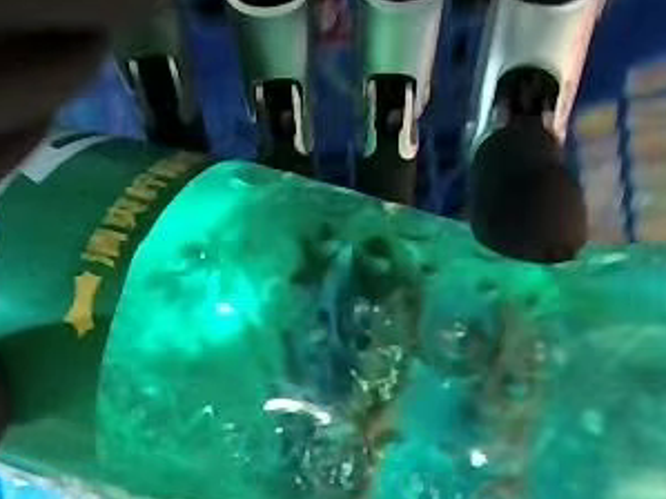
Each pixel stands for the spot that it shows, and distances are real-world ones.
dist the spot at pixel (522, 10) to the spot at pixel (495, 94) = 0.014 metres
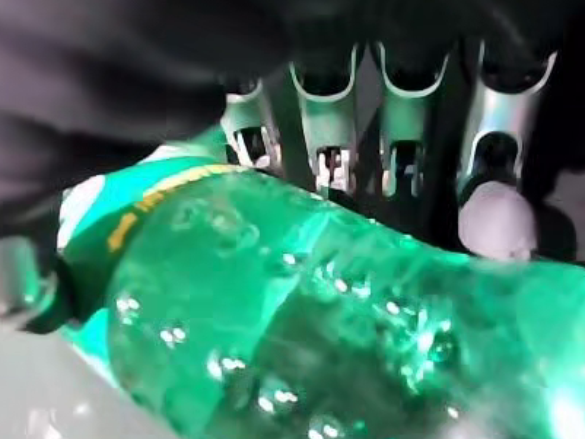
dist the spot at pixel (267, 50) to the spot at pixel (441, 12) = 0.029 metres
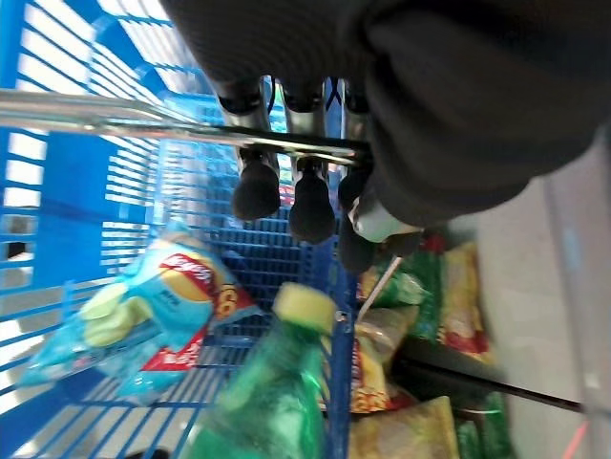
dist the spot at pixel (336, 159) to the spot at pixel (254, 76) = 0.055 metres
